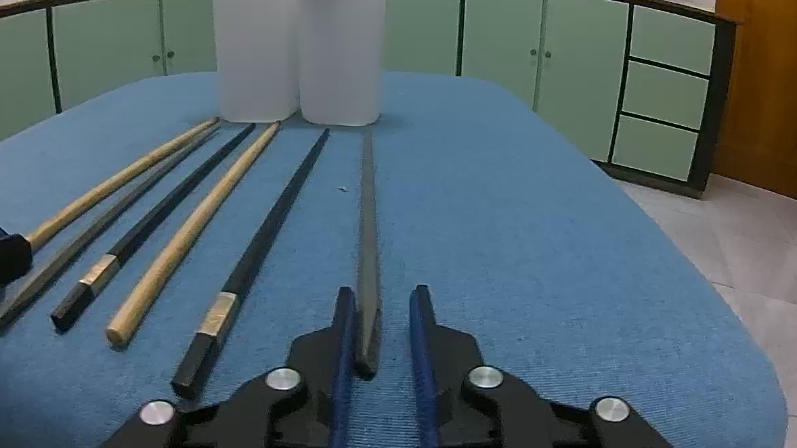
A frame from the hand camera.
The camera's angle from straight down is 61 degrees.
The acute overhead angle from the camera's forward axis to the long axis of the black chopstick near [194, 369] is 10 degrees.
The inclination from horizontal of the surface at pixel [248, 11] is 88 degrees.
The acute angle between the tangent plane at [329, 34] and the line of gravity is 2 degrees.
